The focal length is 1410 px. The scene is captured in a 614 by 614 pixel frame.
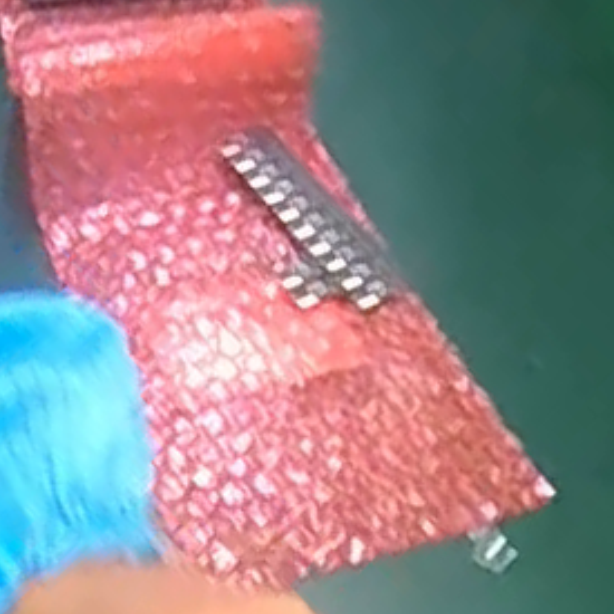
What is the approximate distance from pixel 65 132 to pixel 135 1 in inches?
5.03

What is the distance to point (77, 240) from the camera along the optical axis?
509mm

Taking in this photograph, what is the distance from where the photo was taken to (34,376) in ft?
1.09

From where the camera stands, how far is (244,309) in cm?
48.7

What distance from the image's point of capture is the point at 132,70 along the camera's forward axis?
0.52 m

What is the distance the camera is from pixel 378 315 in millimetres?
487

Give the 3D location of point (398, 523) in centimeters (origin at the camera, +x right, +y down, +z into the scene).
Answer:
(2.8, 6.6, 42.7)

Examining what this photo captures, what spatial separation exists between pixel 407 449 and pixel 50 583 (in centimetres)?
16.0

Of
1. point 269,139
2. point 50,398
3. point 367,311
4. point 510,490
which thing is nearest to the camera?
point 50,398

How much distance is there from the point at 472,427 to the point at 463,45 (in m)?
0.28

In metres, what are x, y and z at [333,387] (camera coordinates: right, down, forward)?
(0.009, 0.027, 0.465)

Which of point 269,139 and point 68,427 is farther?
point 269,139

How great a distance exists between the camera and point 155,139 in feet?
1.74

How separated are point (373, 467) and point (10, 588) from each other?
15.2 cm

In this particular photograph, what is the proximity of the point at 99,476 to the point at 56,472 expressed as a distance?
0.01 meters

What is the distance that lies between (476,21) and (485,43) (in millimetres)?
31

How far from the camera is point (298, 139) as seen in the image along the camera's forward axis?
0.55 metres

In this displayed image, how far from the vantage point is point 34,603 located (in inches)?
12.34

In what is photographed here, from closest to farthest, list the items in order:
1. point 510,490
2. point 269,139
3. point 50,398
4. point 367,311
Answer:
point 50,398
point 510,490
point 367,311
point 269,139

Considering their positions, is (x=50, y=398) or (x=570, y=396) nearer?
(x=50, y=398)

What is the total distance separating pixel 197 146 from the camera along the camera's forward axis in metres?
0.54

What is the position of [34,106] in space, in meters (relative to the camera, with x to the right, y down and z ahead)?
(-0.099, -0.073, 0.509)
